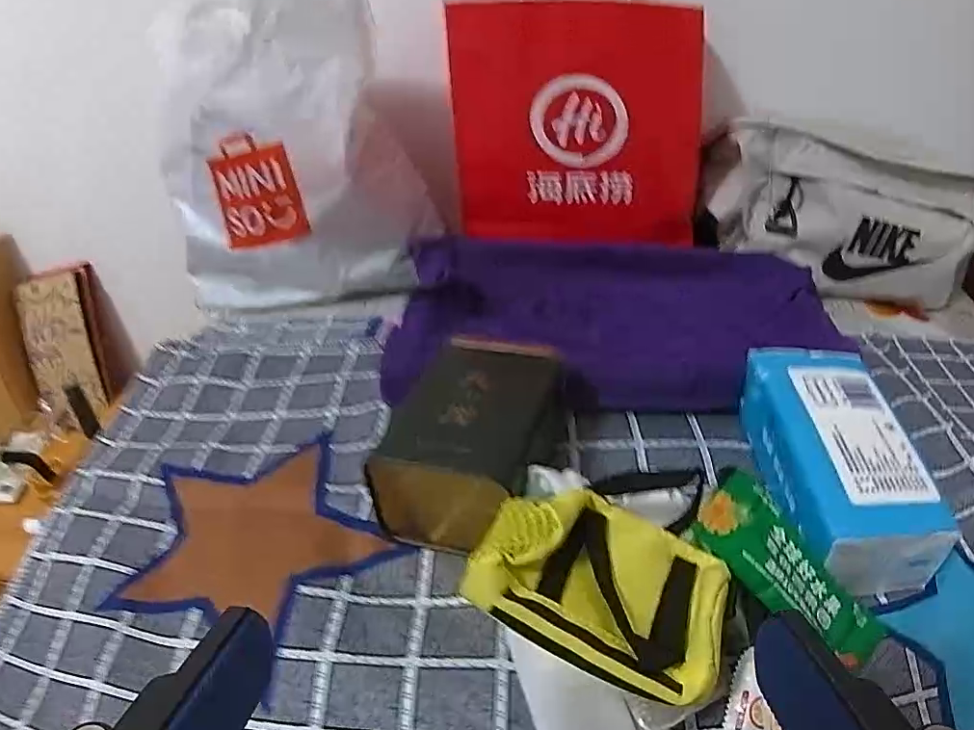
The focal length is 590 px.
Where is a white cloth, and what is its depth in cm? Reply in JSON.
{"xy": [582, 717], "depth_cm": 20.2}
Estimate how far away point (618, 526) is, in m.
0.24
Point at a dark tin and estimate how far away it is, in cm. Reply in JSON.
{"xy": [466, 438], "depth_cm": 29.6}
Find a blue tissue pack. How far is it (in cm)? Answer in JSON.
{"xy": [847, 467], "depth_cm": 27.9}
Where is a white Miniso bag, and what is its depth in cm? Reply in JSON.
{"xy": [274, 144], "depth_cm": 39.9}
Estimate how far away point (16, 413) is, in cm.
68.0
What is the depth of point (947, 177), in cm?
46.8
